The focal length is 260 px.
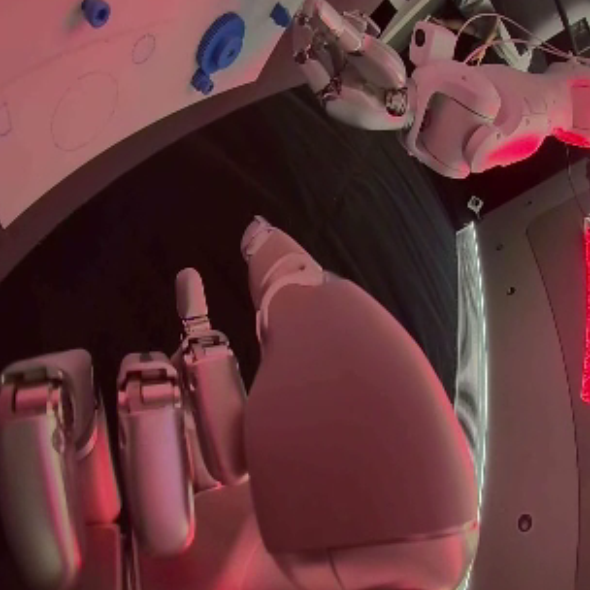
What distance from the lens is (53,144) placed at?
0.139 m

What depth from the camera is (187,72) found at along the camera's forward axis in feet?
0.772

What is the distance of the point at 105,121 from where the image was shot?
0.593ft

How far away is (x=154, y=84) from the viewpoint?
0.205 metres

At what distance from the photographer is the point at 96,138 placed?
0.184m

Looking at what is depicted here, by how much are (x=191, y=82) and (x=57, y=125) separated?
0.165 metres

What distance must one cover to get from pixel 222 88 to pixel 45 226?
0.892ft

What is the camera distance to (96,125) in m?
0.172

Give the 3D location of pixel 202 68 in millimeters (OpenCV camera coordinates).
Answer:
(-93, -200, 235)

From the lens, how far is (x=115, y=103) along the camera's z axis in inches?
6.98

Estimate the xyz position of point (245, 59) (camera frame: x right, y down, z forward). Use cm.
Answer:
(-6.1, -26.7, 31.1)

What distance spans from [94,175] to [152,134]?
96 millimetres

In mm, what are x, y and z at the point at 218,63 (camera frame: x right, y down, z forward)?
(-77, -205, 238)

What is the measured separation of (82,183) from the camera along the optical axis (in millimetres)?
227

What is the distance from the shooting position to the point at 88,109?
0.500 feet

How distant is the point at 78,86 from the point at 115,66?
0.033 m

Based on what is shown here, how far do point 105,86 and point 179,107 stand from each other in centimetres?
13.1
